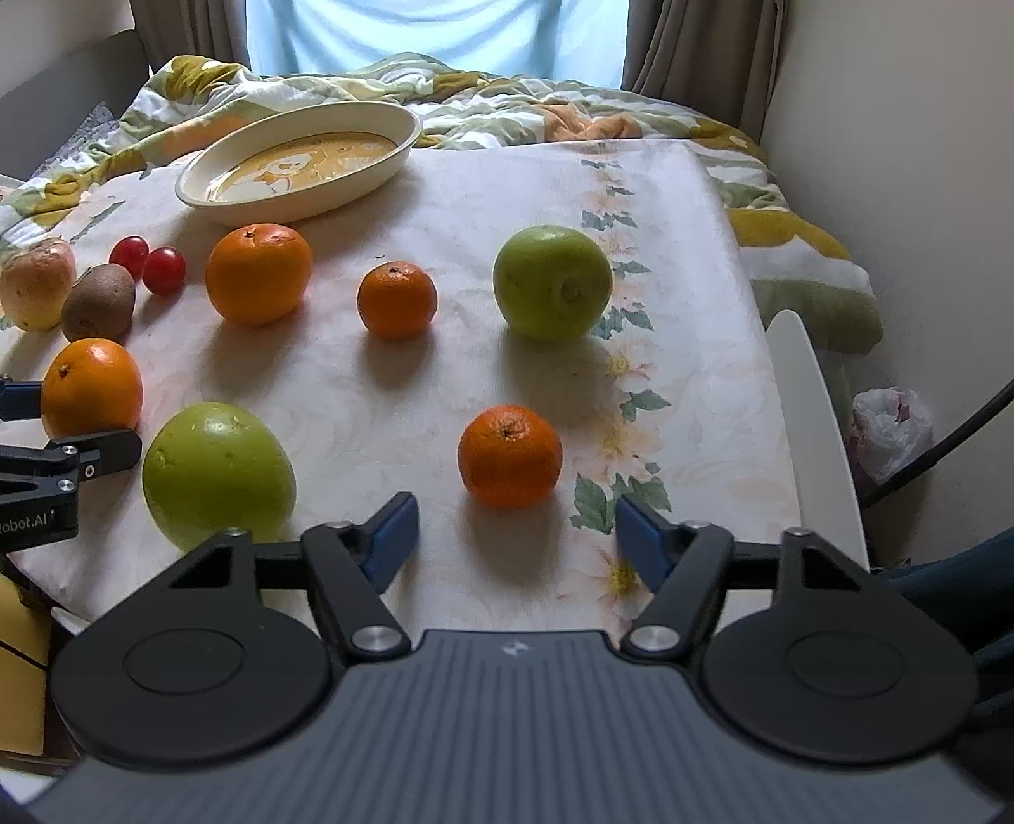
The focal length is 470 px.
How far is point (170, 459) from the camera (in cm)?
11.4
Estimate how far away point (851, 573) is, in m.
0.065
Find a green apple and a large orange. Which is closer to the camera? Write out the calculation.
Green apple: pixel (551, 273), depth ~ 18.7 cm
Large orange: pixel (508, 450), depth ~ 14.9 cm
Comparison: 14.9 < 18.7
Answer: large orange
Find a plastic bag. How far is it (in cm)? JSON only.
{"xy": [892, 430], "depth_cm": 51.3}
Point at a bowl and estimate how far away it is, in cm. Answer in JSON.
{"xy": [388, 121], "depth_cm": 34.5}
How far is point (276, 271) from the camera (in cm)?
19.6
